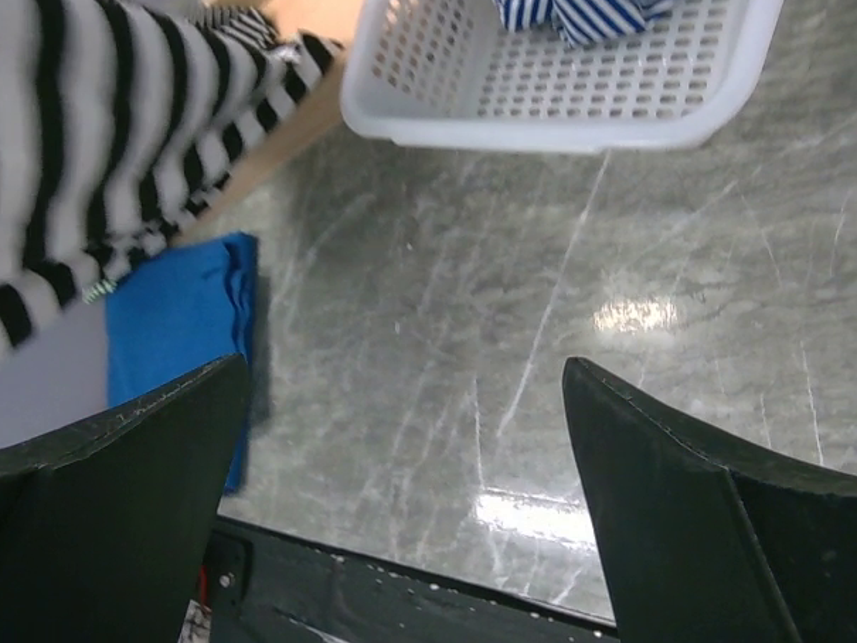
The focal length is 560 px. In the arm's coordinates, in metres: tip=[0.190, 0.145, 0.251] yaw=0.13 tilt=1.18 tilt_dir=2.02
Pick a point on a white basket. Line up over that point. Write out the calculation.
White basket: pixel (436, 77)
Where the gripper would land: (659, 394)
Gap right in the image ≈ -0.134 m
Gap up in the image ≈ 0.243 m
Image right, in the arm's axes = (cos(yaw), sin(yaw)) = (cos(0.13), sin(0.13)) = (0.992, 0.130)
Image up, in the arm's axes = (-sin(yaw), cos(yaw)) = (-0.130, 0.992)
Move = gap right × image right + gap up × image up = -0.134 × (0.992, 0.130) + 0.243 × (-0.130, 0.992) = (-0.165, 0.224) m
Target = tip + move = (0.190, 0.145) + (-0.165, 0.224) = (0.025, 0.369) m
Distance to move = √((-0.165)² + 0.224²) = 0.278 m
Lined up before moving (within 0.02 m)? 0.278 ≥ 0.02, so no
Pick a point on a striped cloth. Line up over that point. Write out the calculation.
Striped cloth: pixel (598, 3)
Where the gripper would land: (659, 394)
Gap right in the image ≈ -0.003 m
Gap up in the image ≈ 0.239 m
Image right, in the arm's axes = (cos(yaw), sin(yaw)) = (cos(0.13), sin(0.13)) = (0.992, 0.130)
Image up, in the arm's axes = (-sin(yaw), cos(yaw)) = (-0.130, 0.992)
Move = gap right × image right + gap up × image up = -0.003 × (0.992, 0.130) + 0.239 × (-0.130, 0.992) = (-0.034, 0.237) m
Target = tip + move = (0.190, 0.145) + (-0.034, 0.237) = (0.156, 0.382) m
Distance to move = √((-0.034)² + 0.237²) = 0.239 m
Lined up before moving (within 0.02 m)? 0.239 ≥ 0.02, so no
